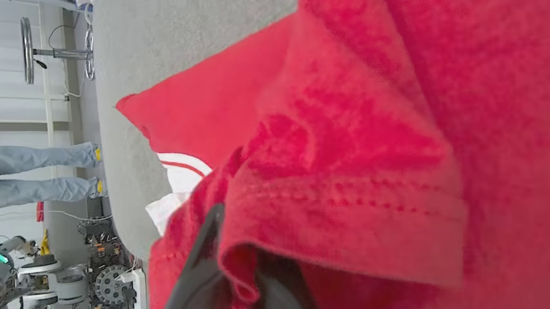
sensor-to-spot at x=151, y=58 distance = 33.0 cm.
depth reading for the spot at x=115, y=138 = 44.2 cm.
distance camera to the spot at x=105, y=45 = 45.4 cm.
viewer distance to the spot at x=187, y=64 = 27.5 cm.
